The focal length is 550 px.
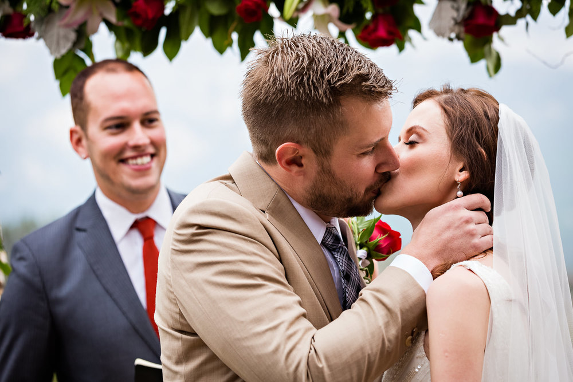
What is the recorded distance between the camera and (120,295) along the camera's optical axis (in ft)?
8.45

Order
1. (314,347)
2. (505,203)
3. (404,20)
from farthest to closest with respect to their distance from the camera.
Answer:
(404,20)
(505,203)
(314,347)

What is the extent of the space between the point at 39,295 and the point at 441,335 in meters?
1.86

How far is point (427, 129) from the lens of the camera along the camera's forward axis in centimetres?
186

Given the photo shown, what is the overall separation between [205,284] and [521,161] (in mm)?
1062

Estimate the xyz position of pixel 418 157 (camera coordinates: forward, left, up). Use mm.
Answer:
(1832, -440, 111)

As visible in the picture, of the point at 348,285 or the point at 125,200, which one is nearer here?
the point at 348,285

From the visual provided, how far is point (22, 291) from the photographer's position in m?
2.51

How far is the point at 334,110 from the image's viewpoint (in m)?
1.74

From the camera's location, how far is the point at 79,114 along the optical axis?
279cm

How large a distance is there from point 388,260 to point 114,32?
6.11 feet

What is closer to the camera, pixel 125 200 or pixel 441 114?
pixel 441 114

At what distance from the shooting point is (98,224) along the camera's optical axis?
2750 millimetres

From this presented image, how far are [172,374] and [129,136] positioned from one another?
4.73 feet

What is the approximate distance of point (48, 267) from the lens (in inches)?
101

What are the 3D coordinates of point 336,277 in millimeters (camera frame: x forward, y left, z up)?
(1864, -168, -294)

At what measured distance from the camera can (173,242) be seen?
1.62m

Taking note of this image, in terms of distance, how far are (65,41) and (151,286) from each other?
1.19 m

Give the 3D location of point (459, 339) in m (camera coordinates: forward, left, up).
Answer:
(1.52, -0.48, -0.41)

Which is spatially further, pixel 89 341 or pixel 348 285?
pixel 89 341

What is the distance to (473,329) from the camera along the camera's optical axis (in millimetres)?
1539

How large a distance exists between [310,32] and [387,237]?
0.95 m

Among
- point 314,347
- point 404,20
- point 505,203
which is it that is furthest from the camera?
point 404,20
